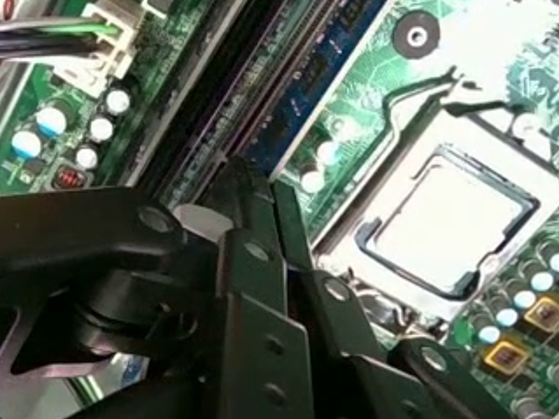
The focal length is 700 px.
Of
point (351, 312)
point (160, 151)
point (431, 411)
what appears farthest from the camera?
point (160, 151)

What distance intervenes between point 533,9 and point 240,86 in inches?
2.93

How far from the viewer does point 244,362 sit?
8.8 cm

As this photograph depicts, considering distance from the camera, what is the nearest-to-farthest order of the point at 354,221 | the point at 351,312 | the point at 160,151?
the point at 351,312 < the point at 160,151 < the point at 354,221

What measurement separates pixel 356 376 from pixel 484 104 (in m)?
0.110

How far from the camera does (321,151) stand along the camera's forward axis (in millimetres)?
193

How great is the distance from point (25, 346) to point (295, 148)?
9.9 cm

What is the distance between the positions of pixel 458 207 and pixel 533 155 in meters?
0.023

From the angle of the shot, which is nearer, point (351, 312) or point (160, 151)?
point (351, 312)

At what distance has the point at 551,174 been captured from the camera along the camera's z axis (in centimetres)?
19.7

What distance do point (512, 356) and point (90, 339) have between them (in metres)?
0.153

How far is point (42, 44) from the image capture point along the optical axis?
14.0 centimetres

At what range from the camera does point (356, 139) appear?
7.58 inches

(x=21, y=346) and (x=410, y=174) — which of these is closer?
(x=21, y=346)

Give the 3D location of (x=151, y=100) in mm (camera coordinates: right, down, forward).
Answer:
(-33, -28, 178)

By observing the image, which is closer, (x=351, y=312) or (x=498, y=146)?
(x=351, y=312)

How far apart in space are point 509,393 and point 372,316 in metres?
0.059

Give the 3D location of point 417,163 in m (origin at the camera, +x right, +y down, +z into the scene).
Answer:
(0.037, -0.012, 0.192)

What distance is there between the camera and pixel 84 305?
0.358 ft

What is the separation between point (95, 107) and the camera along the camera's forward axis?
17.7 centimetres

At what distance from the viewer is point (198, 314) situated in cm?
10.9

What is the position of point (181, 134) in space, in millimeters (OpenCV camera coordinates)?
(-26, -20, 183)

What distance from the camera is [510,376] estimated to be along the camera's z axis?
0.230 meters
